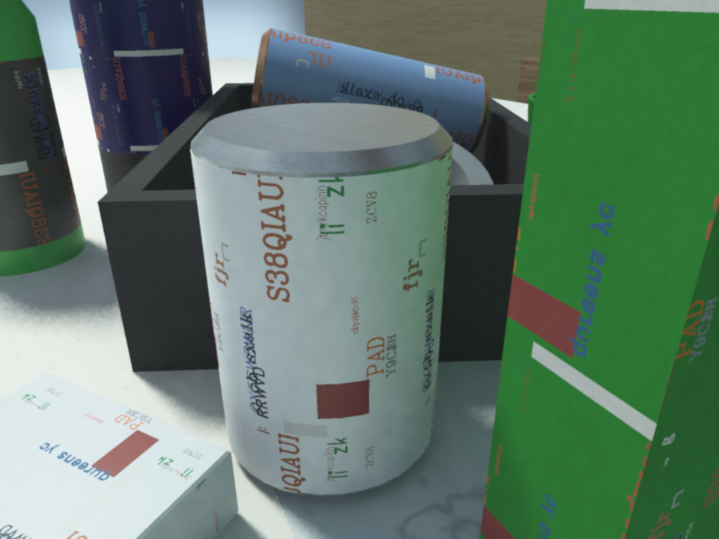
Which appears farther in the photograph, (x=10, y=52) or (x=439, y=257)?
(x=10, y=52)

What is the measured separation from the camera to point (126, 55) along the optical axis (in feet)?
1.248

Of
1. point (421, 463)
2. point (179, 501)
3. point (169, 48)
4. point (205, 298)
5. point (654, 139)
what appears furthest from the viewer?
point (169, 48)

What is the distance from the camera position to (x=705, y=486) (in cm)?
11.6

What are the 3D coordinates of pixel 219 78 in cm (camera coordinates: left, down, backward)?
(25.5, -35.0, -106.0)

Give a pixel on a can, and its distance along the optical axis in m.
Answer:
(368, 81), 0.320 m

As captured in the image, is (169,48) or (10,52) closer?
(10,52)

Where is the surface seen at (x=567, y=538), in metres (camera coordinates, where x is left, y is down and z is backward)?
(-0.043, 0.056, -0.121)

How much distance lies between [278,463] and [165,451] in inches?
1.30

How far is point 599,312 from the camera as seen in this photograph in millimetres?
101

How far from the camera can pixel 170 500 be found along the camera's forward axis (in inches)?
5.93

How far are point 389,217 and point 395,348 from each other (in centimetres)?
4.0

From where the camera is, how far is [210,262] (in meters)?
0.163

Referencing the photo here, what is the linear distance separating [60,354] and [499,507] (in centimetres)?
20.3

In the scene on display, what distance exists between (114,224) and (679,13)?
19.2 cm

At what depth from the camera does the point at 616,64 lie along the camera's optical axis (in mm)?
88

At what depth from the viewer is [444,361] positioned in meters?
0.249

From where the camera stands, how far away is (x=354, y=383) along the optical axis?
0.528ft
